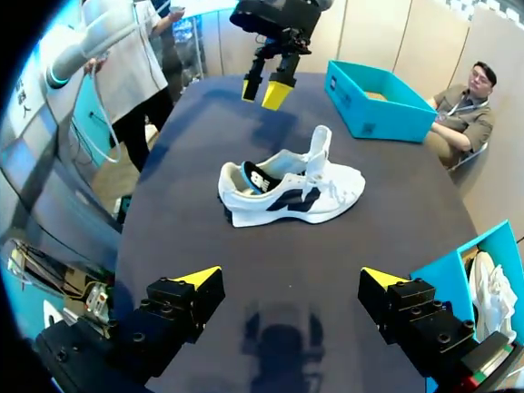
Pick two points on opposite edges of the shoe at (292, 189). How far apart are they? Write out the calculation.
Real size ≈ 13.7 cm
Edge pixels: (277, 153), (305, 220)
Size in the image = √((305 - 277)² + (220 - 153)²) = 73 px
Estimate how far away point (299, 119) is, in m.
0.571
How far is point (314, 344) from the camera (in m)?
0.253
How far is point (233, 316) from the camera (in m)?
0.273
